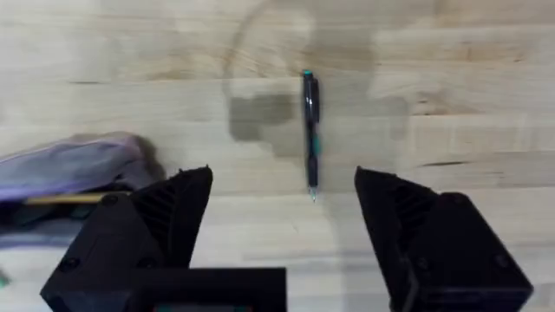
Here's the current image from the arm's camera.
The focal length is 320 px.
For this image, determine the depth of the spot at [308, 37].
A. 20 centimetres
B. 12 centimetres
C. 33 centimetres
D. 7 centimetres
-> C
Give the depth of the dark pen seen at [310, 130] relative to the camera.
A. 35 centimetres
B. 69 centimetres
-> A
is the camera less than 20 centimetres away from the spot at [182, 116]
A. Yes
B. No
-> B
